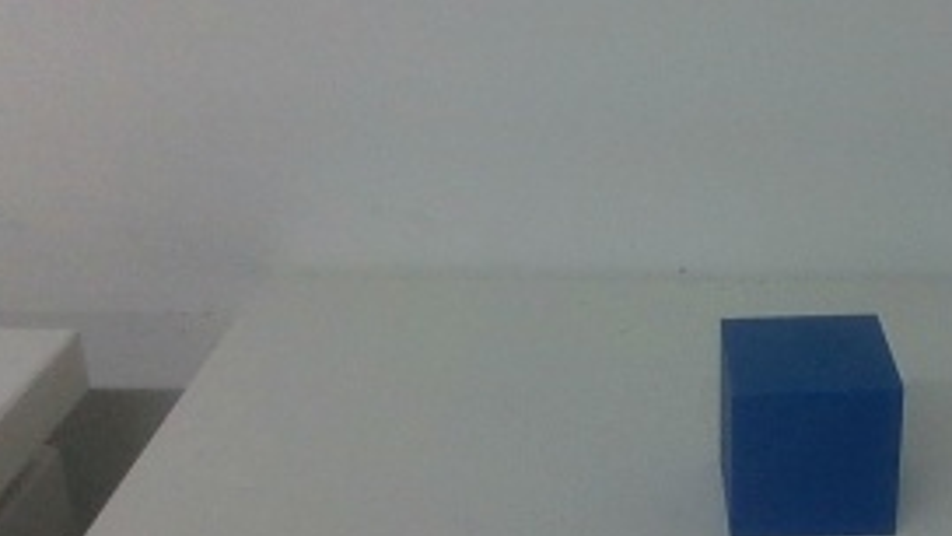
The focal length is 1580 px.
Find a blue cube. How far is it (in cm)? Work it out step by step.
Location: (810, 373)
Edges: (722, 427), (901, 427)
Size in pixels = 901 - 722 = 179 px
True size: about 5.1 cm
Distance from the camera = focal length * true size / size in pixels = 1580 * 5.1 / 179 = 45.0 cm
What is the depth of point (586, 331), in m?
0.592
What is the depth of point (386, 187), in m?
0.625
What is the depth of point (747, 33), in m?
0.595
